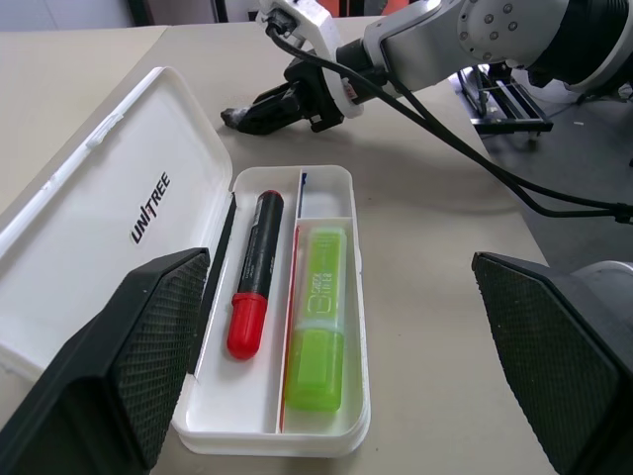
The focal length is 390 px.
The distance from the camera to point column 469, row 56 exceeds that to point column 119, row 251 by 102 mm.
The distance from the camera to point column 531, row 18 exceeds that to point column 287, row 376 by 60 mm.
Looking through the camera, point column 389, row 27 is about 274 mm away.
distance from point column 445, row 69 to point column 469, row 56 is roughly 17 mm
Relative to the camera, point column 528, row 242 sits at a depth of 248 mm.
